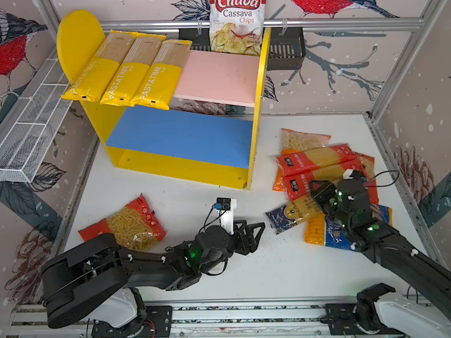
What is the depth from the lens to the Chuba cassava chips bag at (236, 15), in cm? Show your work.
Edges: (209, 14), (264, 16)
Actual size ≈ 17.0 cm
Apparent size = √((264 − 209)² + (16 − 14)²) = 55 px
Focal length ≈ 290 px
Distance = focal length × actual size ÷ apparent size = 290 × 17.0 ÷ 55 = 89.6 cm
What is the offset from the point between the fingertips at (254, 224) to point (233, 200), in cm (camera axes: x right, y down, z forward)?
-6.1, -8.1, -6.0
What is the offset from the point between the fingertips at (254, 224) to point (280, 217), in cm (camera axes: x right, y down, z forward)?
9.1, 0.3, 9.0
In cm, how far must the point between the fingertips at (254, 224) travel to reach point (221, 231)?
18.6
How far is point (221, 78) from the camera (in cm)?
76.0
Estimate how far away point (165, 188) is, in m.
1.014
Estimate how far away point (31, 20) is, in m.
0.849
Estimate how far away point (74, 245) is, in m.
0.890
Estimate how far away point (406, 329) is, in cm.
56.6
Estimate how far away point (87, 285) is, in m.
0.436
